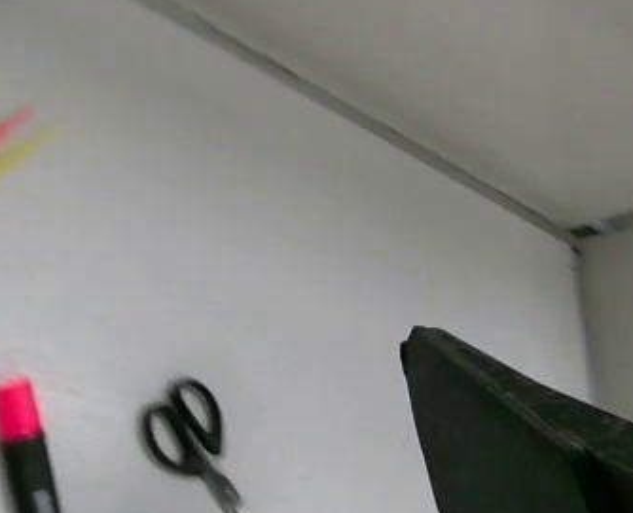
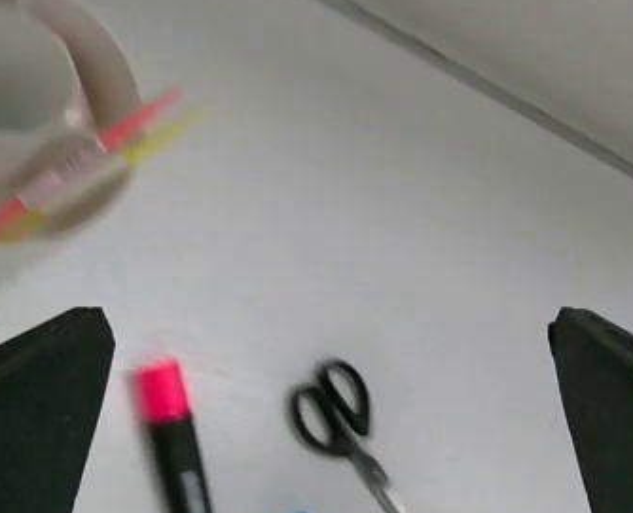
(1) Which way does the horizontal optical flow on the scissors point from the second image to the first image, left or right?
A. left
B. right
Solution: A. left
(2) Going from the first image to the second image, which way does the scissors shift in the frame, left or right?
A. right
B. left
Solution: A. right
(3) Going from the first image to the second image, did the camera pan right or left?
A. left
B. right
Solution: A. left
